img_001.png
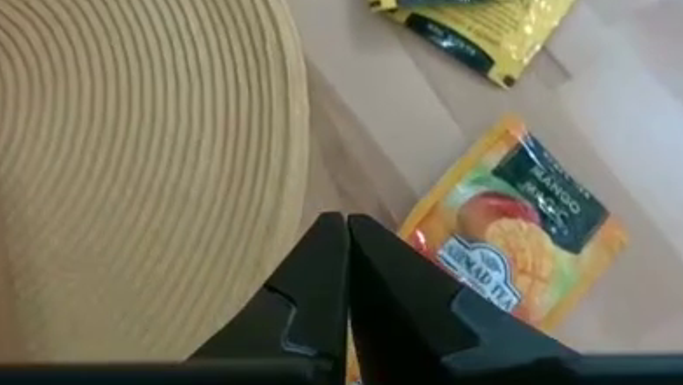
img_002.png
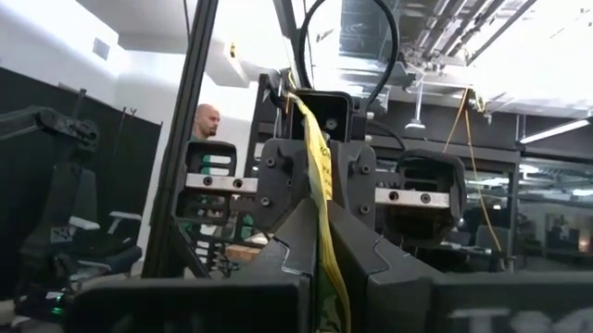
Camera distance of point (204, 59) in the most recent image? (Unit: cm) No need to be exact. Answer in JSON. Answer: {"value_cm": 68}
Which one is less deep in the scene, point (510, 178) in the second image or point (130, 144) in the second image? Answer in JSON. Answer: {"value": "point (130, 144) in the second image"}
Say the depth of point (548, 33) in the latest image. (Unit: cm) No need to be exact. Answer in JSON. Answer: {"value_cm": 257}
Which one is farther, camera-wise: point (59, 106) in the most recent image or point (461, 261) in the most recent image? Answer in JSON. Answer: {"value": "point (461, 261) in the most recent image"}
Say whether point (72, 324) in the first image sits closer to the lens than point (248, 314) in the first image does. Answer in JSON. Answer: {"value": false}
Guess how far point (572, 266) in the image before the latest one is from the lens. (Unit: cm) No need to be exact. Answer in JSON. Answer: {"value_cm": 22}
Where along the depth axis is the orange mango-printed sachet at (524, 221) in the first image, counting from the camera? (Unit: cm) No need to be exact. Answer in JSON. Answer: {"value_cm": 22}
